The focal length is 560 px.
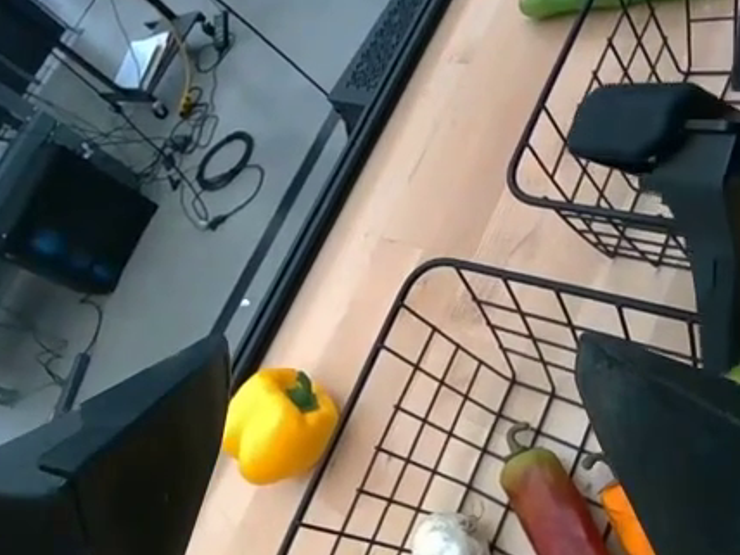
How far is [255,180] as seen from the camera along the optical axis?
2.242m

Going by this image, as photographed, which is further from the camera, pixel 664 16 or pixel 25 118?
pixel 25 118

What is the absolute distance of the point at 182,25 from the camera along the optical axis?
309.6 cm

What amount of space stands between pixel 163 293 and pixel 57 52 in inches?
69.60

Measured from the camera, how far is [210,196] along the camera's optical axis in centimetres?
237.2

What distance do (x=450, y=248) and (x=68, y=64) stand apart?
134.03 inches

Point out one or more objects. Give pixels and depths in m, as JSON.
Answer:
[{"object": "red pepper", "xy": [550, 505], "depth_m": 0.308}]

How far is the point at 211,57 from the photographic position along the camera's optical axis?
3006 millimetres

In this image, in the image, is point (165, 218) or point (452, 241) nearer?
point (452, 241)

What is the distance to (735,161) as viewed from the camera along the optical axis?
17.2 centimetres

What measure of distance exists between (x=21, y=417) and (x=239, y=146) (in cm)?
157.3

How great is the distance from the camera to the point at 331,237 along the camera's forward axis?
1.781 ft

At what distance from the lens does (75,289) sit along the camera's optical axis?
8.181 ft

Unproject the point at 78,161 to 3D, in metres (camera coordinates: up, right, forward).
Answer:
(0.503, -1.266, 2.363)

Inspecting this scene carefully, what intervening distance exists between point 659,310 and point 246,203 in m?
2.082

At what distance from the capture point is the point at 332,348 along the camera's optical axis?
1.585ft

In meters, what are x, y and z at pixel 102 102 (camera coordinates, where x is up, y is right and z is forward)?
(1.027, -1.573, 3.202)

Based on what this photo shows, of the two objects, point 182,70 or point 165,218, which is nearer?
point 165,218
